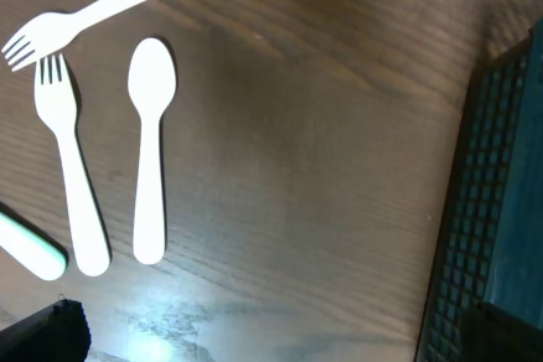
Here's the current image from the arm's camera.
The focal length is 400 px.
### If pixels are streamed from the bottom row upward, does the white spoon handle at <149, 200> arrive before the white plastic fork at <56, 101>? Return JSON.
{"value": "yes"}

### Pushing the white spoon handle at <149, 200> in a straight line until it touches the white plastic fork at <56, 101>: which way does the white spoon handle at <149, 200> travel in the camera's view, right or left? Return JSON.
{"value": "left"}

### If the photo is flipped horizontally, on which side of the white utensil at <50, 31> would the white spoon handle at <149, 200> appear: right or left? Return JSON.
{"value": "left"}

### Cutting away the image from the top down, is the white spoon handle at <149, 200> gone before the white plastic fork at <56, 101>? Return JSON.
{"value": "no"}

